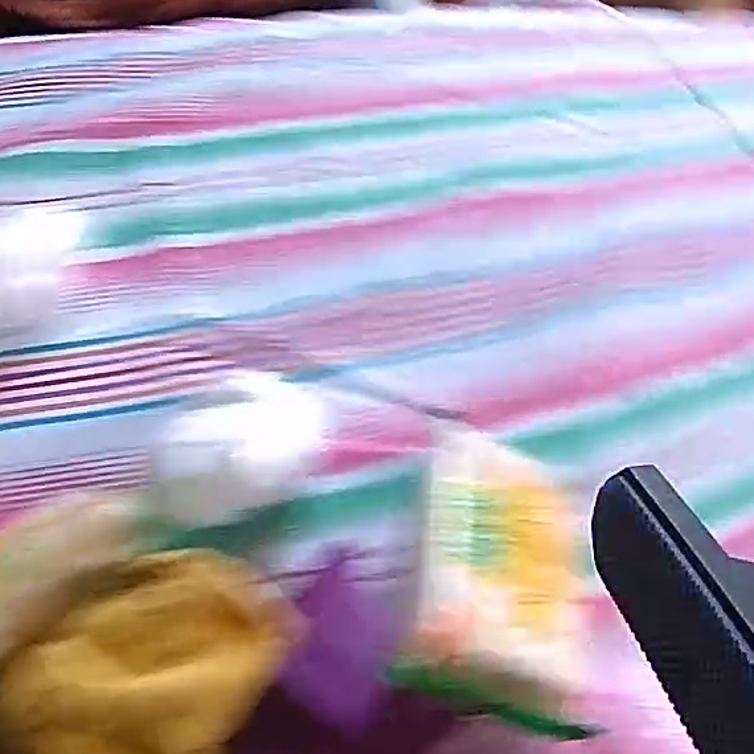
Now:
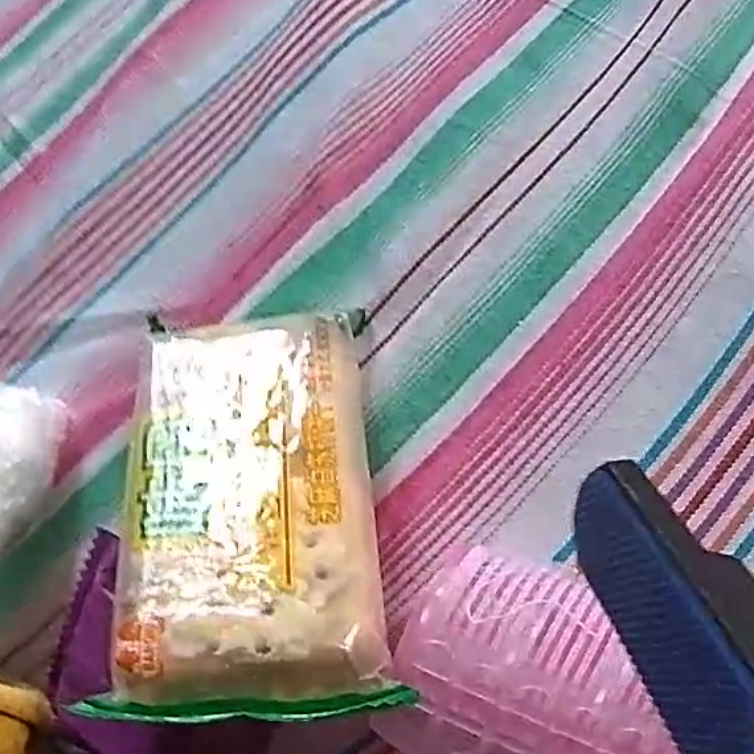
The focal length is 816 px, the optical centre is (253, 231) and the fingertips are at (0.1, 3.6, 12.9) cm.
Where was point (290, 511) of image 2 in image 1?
[544, 586]
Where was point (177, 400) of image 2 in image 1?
[487, 478]
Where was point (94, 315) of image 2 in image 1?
[366, 377]
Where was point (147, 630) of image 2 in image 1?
[461, 621]
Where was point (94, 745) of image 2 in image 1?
[315, 698]
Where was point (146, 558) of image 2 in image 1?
[459, 572]
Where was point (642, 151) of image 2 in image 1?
out of view
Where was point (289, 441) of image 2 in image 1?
[549, 542]
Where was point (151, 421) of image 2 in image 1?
[454, 482]
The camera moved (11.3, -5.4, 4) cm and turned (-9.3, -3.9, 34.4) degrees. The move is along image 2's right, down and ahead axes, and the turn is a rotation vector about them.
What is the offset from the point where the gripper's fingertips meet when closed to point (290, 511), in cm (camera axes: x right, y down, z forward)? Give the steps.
Same point in image 1: (544, 586)
Lens distortion: too large to triangulate
Depth ≈ 15.0 cm
Right of the camera ≈ 0.7 cm
Down from the camera ≈ 5.4 cm
From the fingertips = (right, down, depth) − fingertips = (0.7, 5.4, 15.0) − (0.1, 3.6, 12.9) = (0.6, 1.8, 2.1) cm
Between the fingers? no
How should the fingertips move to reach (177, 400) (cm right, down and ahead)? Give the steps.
Same point in image 1: (487, 478)
Lens distortion: noticeable, but triangulation still works here
With the camera's turn undone = (487, 478) rotated by (9.3, 3.9, -34.4) degrees = (602, 161)
Shift in x = 602 − 177 = 425 px
Pixels from centre = 602 − 253 = 349 px
Depth = (focal length × move right − pixels from centre × move ahead) / shift = (816 × 11.3 − 349 × 4) / 425 = (9220.8 − 1396) / 425 = 7824.8 / 425 = 18.4 cm
Right of the camera = (x − centre x) × depth / focal length = (177 − 253) × 18.4 / 816 = -1.7 cm
Down from the camera = (y − centre y) × depth / focal length = (400 − 231) × 18.4 / 816 = 3.8 cm
From the fingertips = (right, down, depth) − fingertips = (-1.7, 3.8, 18.4) − (0.1, 3.6, 12.9) = (-1.8, 0.2, 5.5) cm
Between the fingers? no
